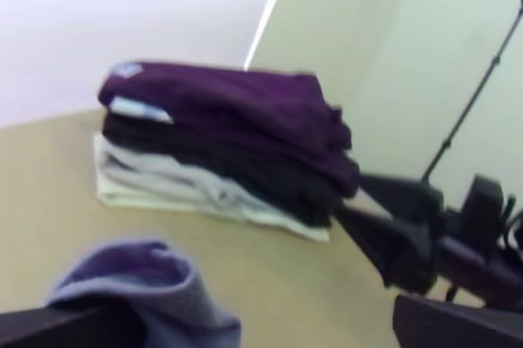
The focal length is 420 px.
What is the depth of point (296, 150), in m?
0.526
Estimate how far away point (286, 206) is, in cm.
54.8
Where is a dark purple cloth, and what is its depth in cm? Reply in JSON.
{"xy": [257, 110], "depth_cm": 48.5}
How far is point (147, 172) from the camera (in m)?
0.485
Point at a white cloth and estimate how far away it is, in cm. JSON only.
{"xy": [187, 189], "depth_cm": 50.8}
